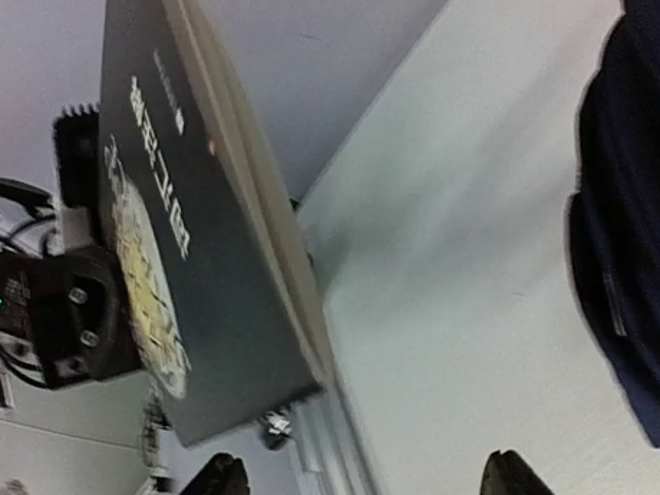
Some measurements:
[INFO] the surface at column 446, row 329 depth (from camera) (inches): 15.9
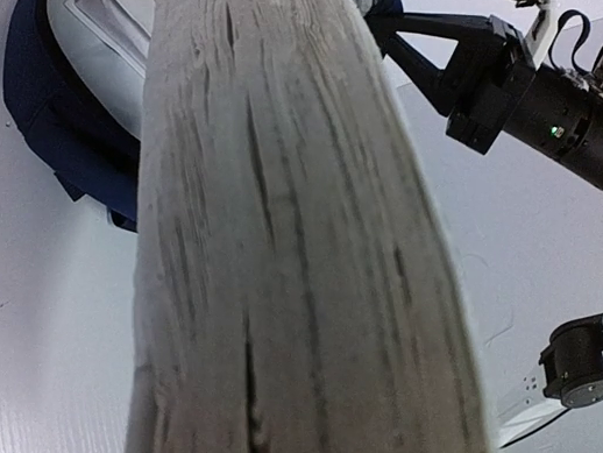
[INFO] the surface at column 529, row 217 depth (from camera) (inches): 29.2
